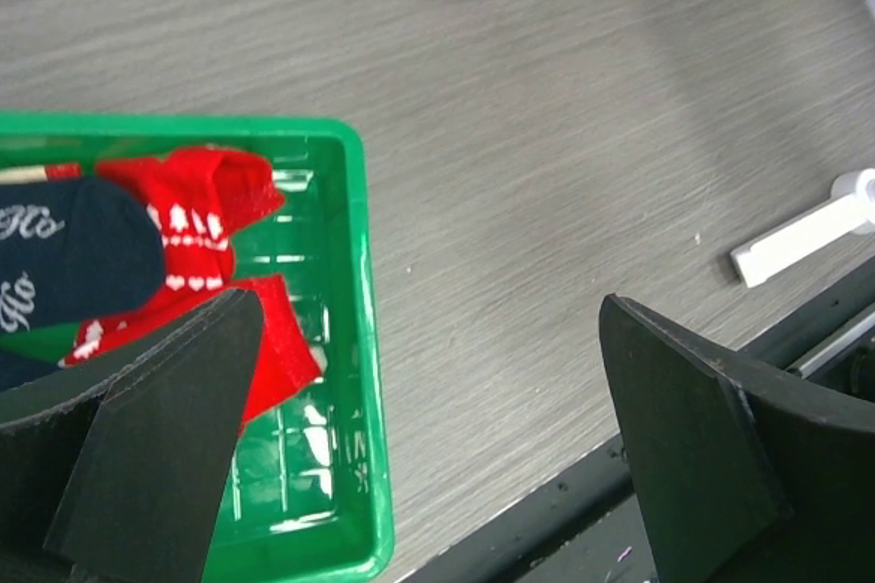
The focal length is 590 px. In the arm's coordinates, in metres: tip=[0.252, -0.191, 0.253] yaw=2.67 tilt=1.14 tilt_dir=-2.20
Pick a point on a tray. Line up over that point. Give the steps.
Tray: at (360, 316)
Going straight down, the gripper lands at: (311, 343)
Error right in the picture ≈ 0.020 m
Error up in the picture ≈ 0.012 m
Picture right, in the arm's axes = (cos(yaw), sin(yaw)) = (cos(2.67), sin(2.67)) = (-0.891, 0.454)
Picture up, in the arm's axes = (-sin(yaw), cos(yaw)) = (-0.454, -0.891)
Move = error right × picture right + error up × picture up = 0.020 × (-0.891, 0.454) + 0.012 × (-0.454, -0.891) = (-0.023, -0.002) m
Goal = tip + move = (0.252, -0.191) + (-0.023, -0.002) = (0.229, -0.193) m
Distance to move = √((-0.023)² + (-0.002)²) = 0.023 m
Lined up to begin with (within 0.02 m)? 0.023 ≥ 0.02, so no
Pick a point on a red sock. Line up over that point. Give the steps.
Red sock: at (203, 212)
Going straight down, the gripper lands at: (311, 343)
Error right in the picture ≈ -0.066 m
Error up in the picture ≈ 0.066 m
Picture right, in the arm's axes = (cos(yaw), sin(yaw)) = (cos(2.67), sin(2.67)) = (-0.891, 0.454)
Picture up, in the arm's axes = (-sin(yaw), cos(yaw)) = (-0.454, -0.891)
Move = error right × picture right + error up × picture up = -0.066 × (-0.891, 0.454) + 0.066 × (-0.454, -0.891) = (0.029, -0.089) m
Goal = tip + move = (0.252, -0.191) + (0.029, -0.089) = (0.281, -0.280) m
Distance to move = √(0.029² + (-0.089)²) = 0.094 m
Lined up to begin with (within 0.02 m)? 0.094 ≥ 0.02, so no
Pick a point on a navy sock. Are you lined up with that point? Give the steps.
Navy sock: at (53, 264)
Going straight down, the gripper lands at: (311, 343)
Error right in the picture ≈ -0.138 m
Error up in the picture ≈ 0.036 m
Picture right, in the arm's axes = (cos(yaw), sin(yaw)) = (cos(2.67), sin(2.67)) = (-0.891, 0.454)
Picture up, in the arm's axes = (-sin(yaw), cos(yaw)) = (-0.454, -0.891)
Move = error right × picture right + error up × picture up = -0.138 × (-0.891, 0.454) + 0.036 × (-0.454, -0.891) = (0.107, -0.095) m
Goal = tip + move = (0.252, -0.191) + (0.107, -0.095) = (0.359, -0.286) m
Distance to move = √(0.107² + (-0.095)²) = 0.143 m
Lined up (within 0.02 m)? 0.143 ≥ 0.02, so no
